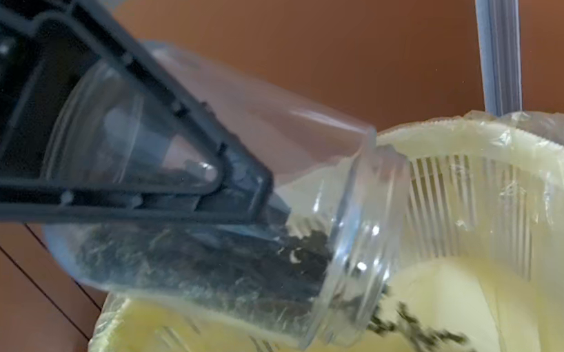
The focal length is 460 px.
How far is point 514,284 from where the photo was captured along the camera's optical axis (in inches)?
11.42

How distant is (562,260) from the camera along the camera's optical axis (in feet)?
0.785

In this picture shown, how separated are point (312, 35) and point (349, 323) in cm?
51.0

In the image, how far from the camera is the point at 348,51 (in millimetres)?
630

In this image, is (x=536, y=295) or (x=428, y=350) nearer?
(x=536, y=295)

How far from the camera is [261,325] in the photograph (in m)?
0.155

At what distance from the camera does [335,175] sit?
146 mm

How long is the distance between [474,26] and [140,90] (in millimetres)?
639

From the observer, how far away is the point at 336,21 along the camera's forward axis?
24.07 inches

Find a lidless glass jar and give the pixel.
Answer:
(346, 204)

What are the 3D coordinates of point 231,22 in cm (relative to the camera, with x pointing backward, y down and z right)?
(-58.7, -16.5, -5.1)

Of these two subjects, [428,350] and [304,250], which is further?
[428,350]

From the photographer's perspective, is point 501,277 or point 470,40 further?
point 470,40

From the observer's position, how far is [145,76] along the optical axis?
0.456ft

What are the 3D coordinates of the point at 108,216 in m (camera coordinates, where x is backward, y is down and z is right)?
(-0.133, 0.011, -0.043)

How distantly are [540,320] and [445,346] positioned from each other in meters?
0.093

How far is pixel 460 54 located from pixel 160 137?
62.9 cm

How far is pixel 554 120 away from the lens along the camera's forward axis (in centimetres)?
23.6
